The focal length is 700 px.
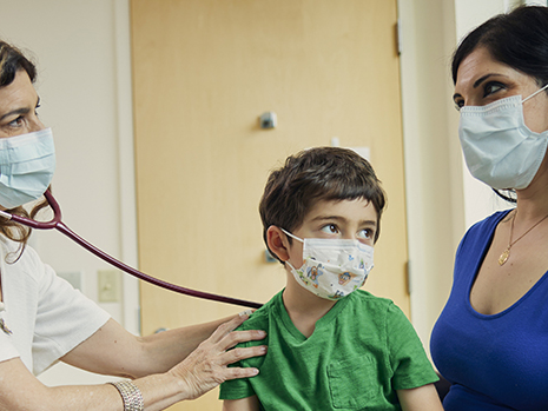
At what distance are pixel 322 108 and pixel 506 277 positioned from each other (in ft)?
5.46

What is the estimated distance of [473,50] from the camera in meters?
1.29

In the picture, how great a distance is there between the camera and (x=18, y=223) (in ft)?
4.72

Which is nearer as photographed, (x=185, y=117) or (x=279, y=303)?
(x=279, y=303)

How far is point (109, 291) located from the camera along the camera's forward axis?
2.77 m

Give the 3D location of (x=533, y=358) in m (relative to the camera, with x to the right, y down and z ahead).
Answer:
(0.40, 0.24, 1.09)

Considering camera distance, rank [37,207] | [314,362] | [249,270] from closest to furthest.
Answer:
1. [314,362]
2. [37,207]
3. [249,270]

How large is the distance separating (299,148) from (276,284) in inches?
21.6

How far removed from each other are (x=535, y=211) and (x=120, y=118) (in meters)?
1.90

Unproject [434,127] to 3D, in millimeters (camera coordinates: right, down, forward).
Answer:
(615, -299, 2696)

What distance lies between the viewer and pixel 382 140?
9.14 ft

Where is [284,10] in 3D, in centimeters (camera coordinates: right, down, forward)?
(4, -79, 284)

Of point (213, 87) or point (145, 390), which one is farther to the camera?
point (213, 87)

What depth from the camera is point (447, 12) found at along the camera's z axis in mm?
2540

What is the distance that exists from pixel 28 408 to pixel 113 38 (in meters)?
2.03

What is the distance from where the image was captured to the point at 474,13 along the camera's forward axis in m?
2.45

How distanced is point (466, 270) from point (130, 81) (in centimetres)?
183

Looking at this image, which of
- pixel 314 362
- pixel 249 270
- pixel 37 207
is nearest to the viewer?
pixel 314 362

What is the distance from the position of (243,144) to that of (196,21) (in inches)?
21.0

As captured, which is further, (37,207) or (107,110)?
(107,110)

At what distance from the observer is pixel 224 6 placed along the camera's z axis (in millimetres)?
2831

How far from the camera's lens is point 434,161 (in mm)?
2710

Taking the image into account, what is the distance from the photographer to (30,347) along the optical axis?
4.49 ft
